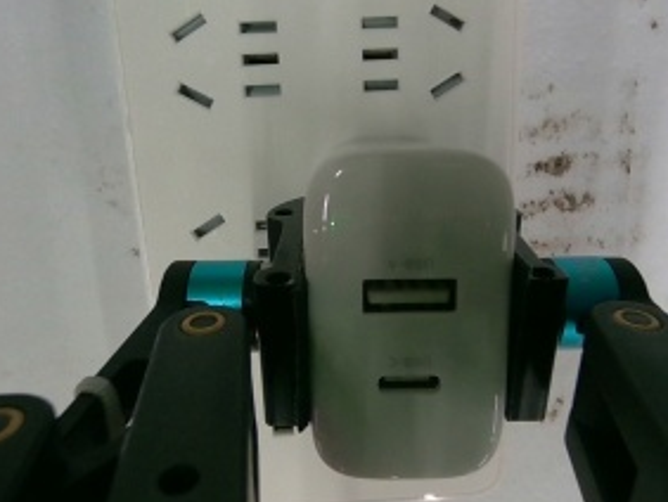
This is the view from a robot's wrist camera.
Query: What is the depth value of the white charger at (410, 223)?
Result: Looks like 8.3 cm.
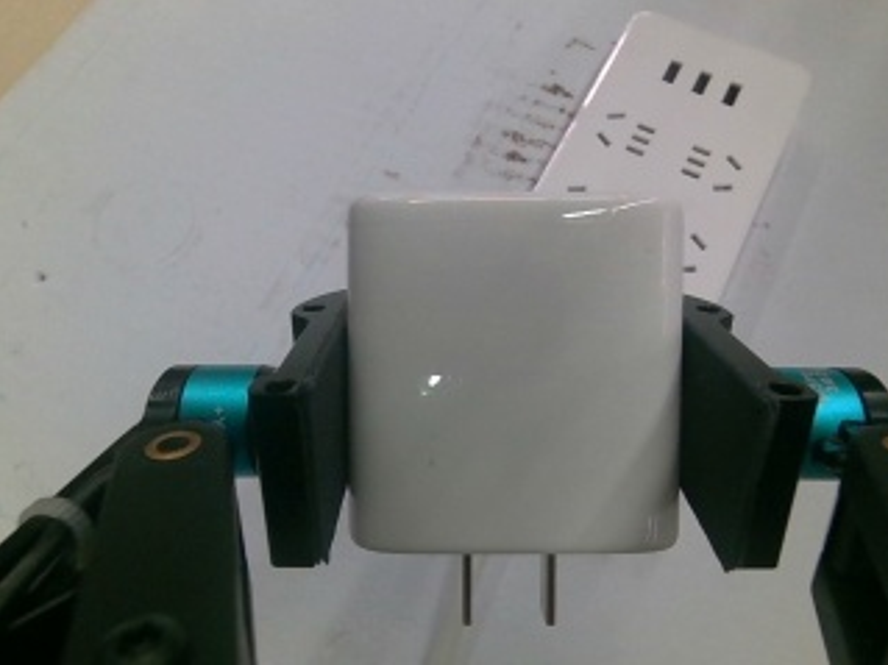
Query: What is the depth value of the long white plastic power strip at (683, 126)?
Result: Looks like 26.0 cm.
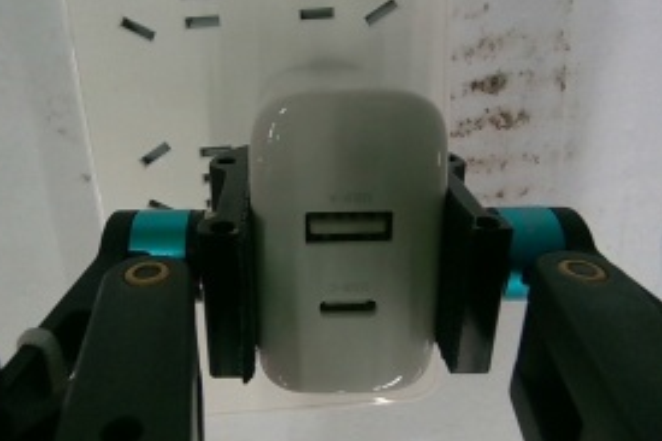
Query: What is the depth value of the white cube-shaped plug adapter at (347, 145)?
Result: Looks like 8.6 cm.
